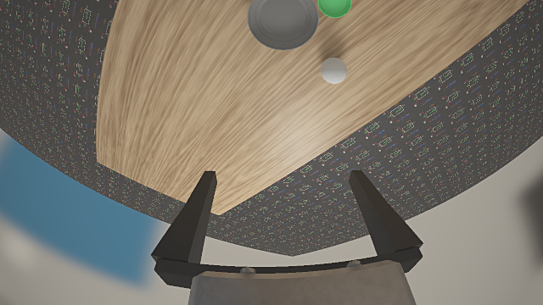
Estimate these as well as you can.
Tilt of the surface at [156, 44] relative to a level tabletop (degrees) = 0 degrees
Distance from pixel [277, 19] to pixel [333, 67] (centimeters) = 14.5 centimeters
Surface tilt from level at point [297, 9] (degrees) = 0 degrees
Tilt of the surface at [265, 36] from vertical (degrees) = 41 degrees
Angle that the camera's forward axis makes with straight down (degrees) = 50 degrees
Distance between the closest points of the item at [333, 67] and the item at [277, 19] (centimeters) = 5.9 centimeters
